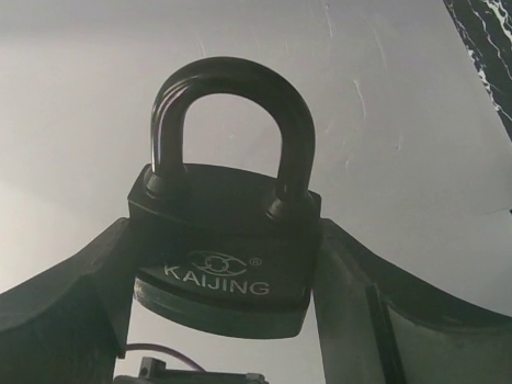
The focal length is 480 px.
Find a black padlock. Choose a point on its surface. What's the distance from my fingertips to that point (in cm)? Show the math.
Where the fingertips would meet: pixel (208, 223), depth ≈ 14.9 cm
Black padlock: pixel (224, 222), depth ≈ 12.9 cm
Ahead = object depth - fingertip depth = 12.9 - 14.9 = -2.0 cm
Right of the fingertips ≈ 0.5 cm
Down from the fingertips ≈ -0.3 cm
Distance = √(ahead² + right² + down²) = √((-2.0)² + 0.5² + (-0.3)²) = 2.1 cm
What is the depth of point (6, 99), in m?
0.702
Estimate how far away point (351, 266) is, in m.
0.101
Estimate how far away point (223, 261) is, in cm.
13.0
